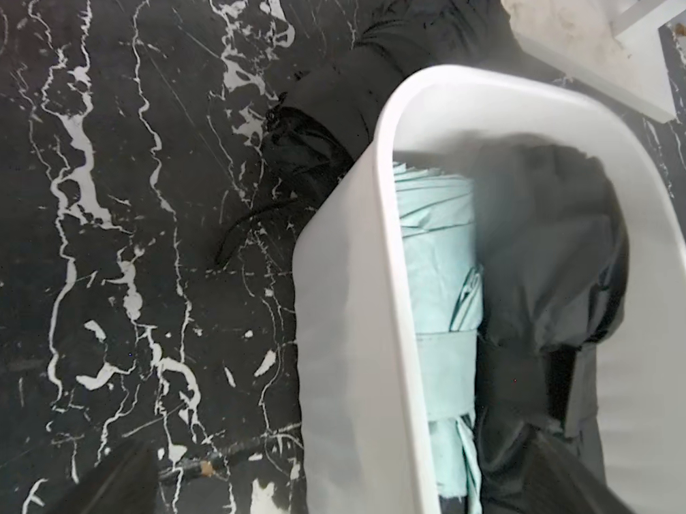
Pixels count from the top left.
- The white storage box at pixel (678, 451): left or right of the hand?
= right
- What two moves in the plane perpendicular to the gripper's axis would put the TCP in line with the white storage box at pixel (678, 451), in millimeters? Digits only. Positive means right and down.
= (149, 95)
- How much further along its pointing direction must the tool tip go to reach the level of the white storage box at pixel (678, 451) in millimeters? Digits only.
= 73
